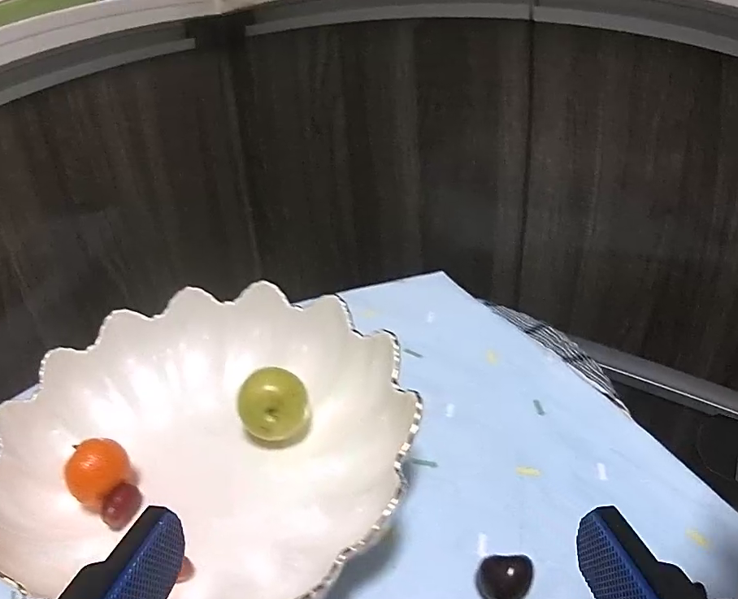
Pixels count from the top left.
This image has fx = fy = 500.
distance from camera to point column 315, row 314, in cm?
The camera is 35.9 cm from point column 315, row 314.

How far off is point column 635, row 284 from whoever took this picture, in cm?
Somewhere near 42.0 cm.

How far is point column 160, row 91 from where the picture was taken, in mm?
That's 513 mm.

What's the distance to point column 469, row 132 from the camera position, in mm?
I'd estimate 452 mm.

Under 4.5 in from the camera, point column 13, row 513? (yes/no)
no

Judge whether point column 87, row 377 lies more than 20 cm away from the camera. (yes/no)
yes

